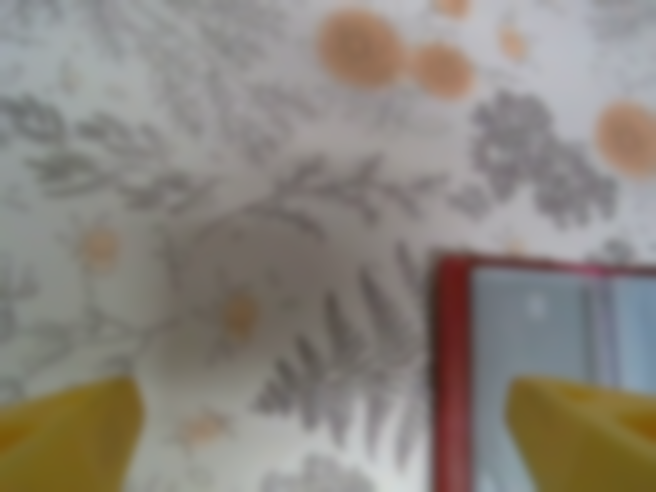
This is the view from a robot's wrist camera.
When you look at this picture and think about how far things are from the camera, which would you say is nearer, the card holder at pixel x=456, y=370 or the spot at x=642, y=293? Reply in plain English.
the card holder at pixel x=456, y=370
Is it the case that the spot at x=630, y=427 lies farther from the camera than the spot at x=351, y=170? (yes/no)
No.
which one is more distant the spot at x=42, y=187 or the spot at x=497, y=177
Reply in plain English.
It would be the spot at x=497, y=177.
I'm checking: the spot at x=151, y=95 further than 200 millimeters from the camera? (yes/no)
No.
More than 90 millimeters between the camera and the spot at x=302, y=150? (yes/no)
Yes.
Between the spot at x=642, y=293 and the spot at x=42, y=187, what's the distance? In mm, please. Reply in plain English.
I get 263 millimeters.
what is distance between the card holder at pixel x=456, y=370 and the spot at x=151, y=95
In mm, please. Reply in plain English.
168 millimeters or so.
